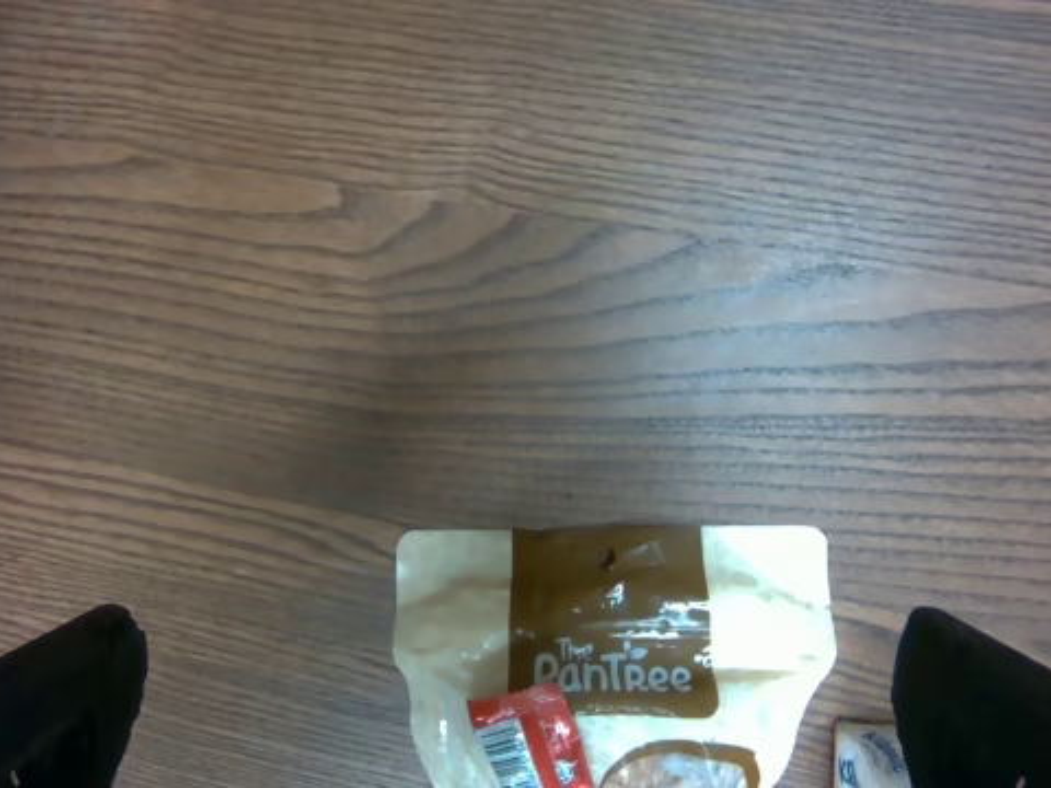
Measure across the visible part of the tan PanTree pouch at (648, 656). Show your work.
Real span ≈ 15.6 cm
Opposite edges: (395, 656), (835, 656)
Span in the image = 835 − 395 = 440 px
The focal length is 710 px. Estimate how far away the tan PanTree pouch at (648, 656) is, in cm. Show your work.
Depth = focal length × real span ÷ span in the image = 710 × 15.6 ÷ 440 = 25.2 cm
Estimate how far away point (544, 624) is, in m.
0.251
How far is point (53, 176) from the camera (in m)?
0.279
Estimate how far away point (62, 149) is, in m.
0.278
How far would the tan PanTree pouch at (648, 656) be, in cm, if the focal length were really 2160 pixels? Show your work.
Depth = focal length × real span ÷ span in the image = 2160 × 15.6 ÷ 440 = 76.6 cm
